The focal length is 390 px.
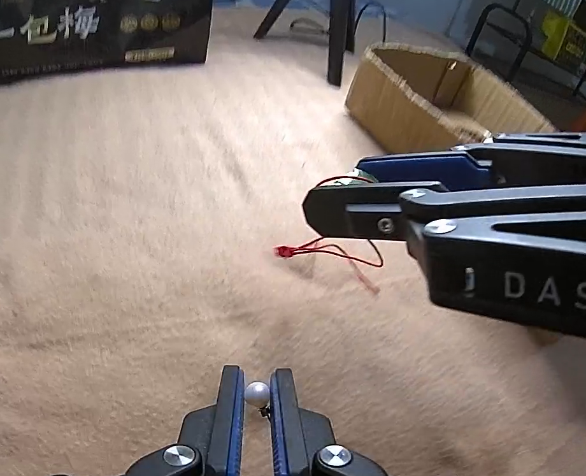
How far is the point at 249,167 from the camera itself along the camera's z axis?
25.3 cm

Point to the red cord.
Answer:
(331, 250)

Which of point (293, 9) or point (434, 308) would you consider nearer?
point (434, 308)

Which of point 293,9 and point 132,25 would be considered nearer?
point 132,25

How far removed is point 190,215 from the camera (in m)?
0.215

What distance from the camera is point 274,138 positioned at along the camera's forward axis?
0.925 ft

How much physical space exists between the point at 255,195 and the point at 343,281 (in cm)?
7.6

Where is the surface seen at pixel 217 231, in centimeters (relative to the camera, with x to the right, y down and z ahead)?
(-4.1, -0.4, 21.1)

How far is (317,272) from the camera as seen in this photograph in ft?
0.681

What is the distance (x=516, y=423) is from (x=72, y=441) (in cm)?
22.1

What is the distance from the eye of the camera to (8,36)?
25.5cm

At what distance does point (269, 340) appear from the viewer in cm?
17.4

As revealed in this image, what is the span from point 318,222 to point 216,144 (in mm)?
148

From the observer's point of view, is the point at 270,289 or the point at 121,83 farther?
the point at 121,83

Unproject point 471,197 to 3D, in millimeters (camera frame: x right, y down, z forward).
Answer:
(47, -11, 95)

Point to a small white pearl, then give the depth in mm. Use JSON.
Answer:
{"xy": [256, 392], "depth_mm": 149}

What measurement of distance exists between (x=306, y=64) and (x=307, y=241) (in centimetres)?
25.9

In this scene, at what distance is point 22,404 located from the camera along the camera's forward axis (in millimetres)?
126

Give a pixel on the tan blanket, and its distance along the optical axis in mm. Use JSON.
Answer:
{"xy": [61, 234], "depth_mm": 186}

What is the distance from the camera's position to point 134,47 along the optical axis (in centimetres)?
31.3
